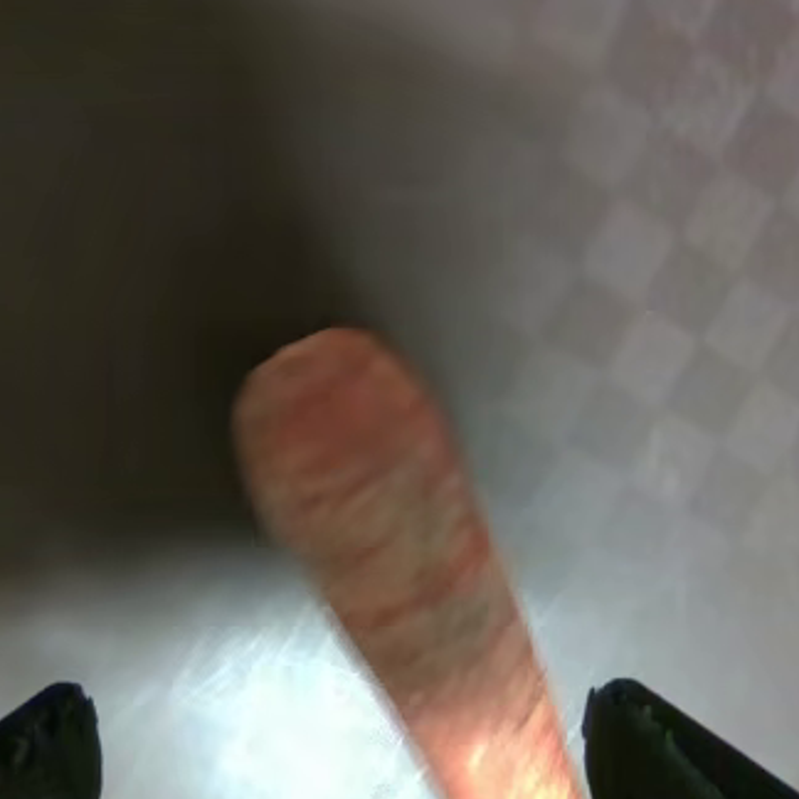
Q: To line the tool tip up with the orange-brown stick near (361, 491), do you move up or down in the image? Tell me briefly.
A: I'd say up.
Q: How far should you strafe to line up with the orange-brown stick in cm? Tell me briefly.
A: From here, 0.4cm right.
